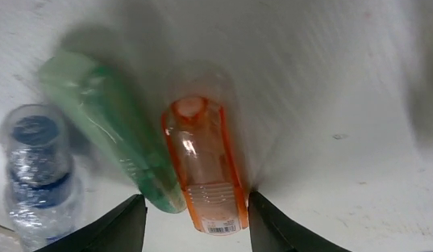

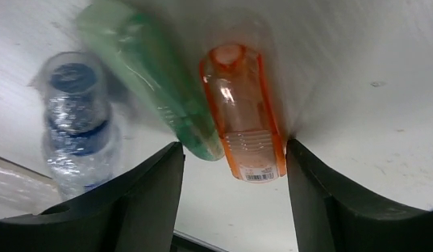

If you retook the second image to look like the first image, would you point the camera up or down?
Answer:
up
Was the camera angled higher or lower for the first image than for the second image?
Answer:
higher
